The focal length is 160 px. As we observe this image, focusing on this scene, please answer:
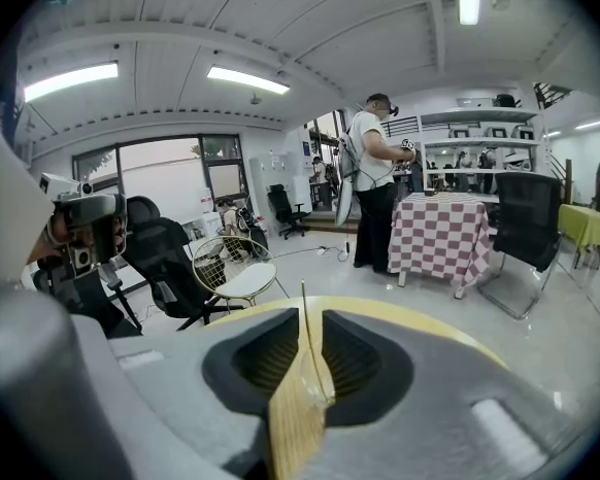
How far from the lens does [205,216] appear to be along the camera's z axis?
8.768ft

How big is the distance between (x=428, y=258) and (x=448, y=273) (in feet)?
0.698

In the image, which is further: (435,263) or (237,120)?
(237,120)

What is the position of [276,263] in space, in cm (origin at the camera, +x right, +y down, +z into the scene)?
(-34.9, 34.9, 232.4)

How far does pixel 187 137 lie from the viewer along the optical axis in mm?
2635

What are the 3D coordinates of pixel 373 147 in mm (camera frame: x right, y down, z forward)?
(528, -664, 950)

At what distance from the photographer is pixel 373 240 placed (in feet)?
4.657

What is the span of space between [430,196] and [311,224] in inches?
109.43

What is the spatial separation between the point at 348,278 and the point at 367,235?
51.3 cm

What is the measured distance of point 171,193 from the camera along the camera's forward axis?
2706 millimetres

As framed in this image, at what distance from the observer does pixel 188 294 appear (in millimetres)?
883

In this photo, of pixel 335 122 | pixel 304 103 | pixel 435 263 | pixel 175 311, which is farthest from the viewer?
pixel 335 122

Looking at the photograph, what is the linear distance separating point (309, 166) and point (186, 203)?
390.4cm

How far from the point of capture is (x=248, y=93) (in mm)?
2192

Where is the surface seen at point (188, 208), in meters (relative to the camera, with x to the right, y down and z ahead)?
(-2.473, -0.670, 3.005)

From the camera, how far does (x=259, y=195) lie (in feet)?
11.915

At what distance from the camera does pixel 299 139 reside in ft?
14.854

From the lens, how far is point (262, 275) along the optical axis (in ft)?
3.471

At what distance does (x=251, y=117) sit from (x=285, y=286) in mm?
3942

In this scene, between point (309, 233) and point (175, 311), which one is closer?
point (175, 311)

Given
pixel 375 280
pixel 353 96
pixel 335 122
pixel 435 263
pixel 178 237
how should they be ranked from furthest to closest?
pixel 335 122 > pixel 353 96 > pixel 375 280 > pixel 435 263 > pixel 178 237

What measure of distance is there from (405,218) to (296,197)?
3261mm

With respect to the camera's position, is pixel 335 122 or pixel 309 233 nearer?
pixel 309 233
